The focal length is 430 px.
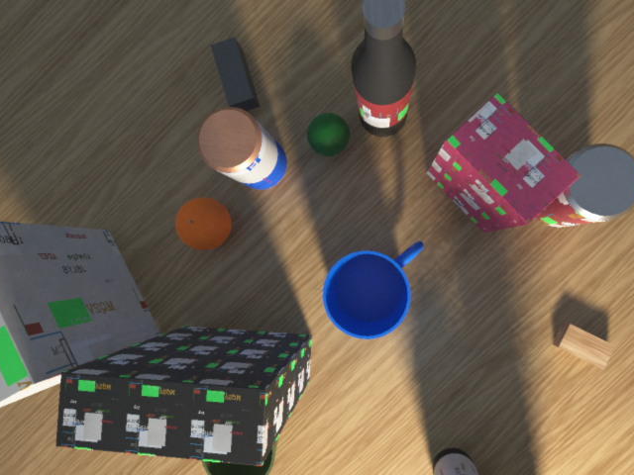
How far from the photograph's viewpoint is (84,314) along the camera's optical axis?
45.6 cm

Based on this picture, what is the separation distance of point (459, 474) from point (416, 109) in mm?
417

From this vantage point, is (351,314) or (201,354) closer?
(201,354)

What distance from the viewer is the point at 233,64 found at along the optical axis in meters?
0.527

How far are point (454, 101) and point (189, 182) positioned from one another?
34.8 cm

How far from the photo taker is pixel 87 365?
1.213 ft

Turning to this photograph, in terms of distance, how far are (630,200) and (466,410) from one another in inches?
11.55

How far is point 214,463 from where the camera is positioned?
0.477 m

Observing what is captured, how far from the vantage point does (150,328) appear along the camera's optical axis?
1.793 feet

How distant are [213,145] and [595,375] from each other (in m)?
0.499

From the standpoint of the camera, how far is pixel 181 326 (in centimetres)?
55.8

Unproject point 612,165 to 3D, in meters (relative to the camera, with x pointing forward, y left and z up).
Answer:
(0.384, -0.278, 0.068)

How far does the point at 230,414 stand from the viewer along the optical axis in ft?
1.075

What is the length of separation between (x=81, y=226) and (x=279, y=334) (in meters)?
0.299

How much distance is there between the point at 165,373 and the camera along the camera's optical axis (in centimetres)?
35.5

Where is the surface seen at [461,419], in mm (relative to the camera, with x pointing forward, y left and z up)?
(502, -173, -218)

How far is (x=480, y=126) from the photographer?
0.357 meters

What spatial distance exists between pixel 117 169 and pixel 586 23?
0.614 m

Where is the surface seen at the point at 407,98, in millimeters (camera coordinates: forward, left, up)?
(429, -92, 141)
